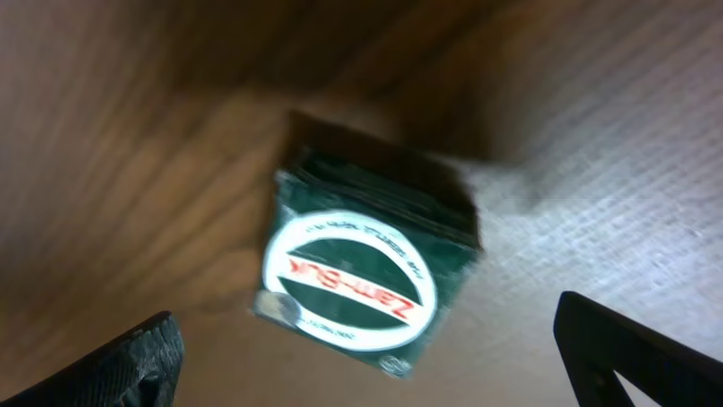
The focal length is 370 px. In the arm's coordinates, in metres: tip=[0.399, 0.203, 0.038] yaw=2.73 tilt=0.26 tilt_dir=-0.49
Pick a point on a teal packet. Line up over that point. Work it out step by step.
Teal packet: pixel (373, 249)
Where the gripper would land: (377, 283)
Error right in the image ≈ -0.002 m
Error up in the image ≈ 0.013 m
Image right, in the arm's axes = (cos(yaw), sin(yaw)) = (cos(2.73), sin(2.73)) = (-0.916, 0.400)
Image up, in the arm's axes = (-sin(yaw), cos(yaw)) = (-0.400, -0.916)
Move = error right * image right + error up * image up = -0.002 * (-0.916, 0.400) + 0.013 * (-0.400, -0.916) = (-0.003, -0.013) m
New position = tip + move = (0.399, 0.203) + (-0.003, -0.013) = (0.396, 0.190) m
Distance to move = sqrt((-0.003)^2 + (-0.013)^2) = 0.013 m
Lined up before moving (within 0.02 m)? 0.013 < 0.02, so yes
